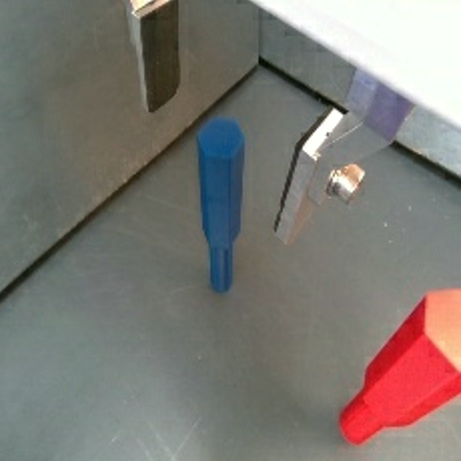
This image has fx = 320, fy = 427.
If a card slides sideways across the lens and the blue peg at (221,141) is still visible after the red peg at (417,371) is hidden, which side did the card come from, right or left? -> right
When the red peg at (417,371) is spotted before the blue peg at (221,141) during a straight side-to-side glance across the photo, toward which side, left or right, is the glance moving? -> left
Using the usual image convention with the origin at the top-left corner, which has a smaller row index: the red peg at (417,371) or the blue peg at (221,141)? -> the blue peg
